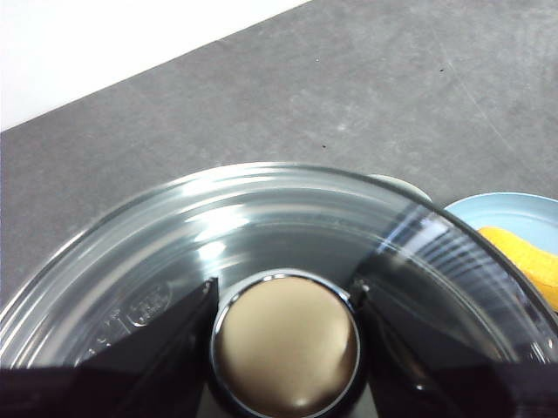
**Question:** How far does the camera sit from the surface at <159, 79>?
[A] 55.8 centimetres [B] 108.4 centimetres [C] 14.8 centimetres [D] 28.7 centimetres
**Answer:** A

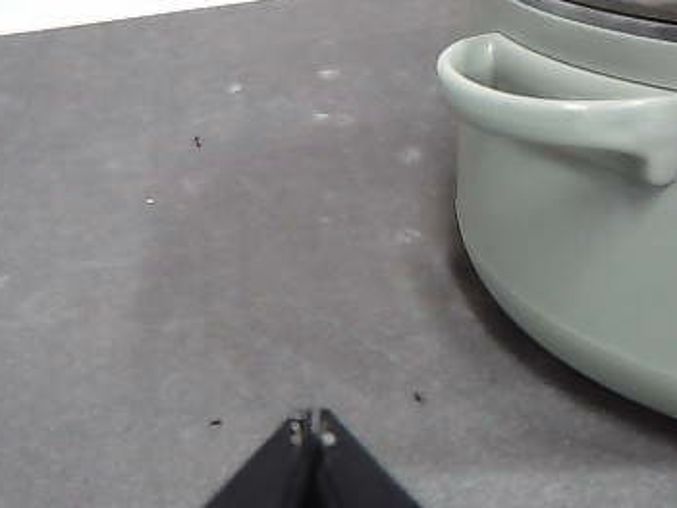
**Question:** How far does the camera sit from the surface at <110, 474>?
[A] 29.6 centimetres [B] 57.3 centimetres
**Answer:** A

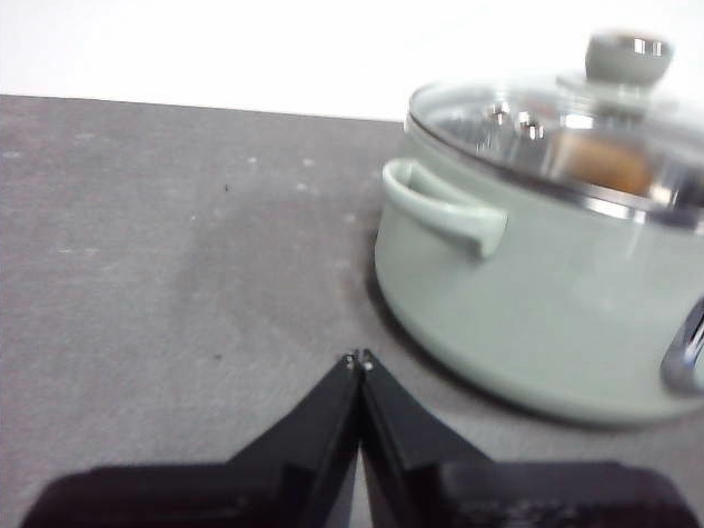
**Question:** How far does the camera sit from the surface at <11, 240>?
[A] 77.6 centimetres [B] 156.6 centimetres [C] 316.1 centimetres [D] 38.4 centimetres
**Answer:** D

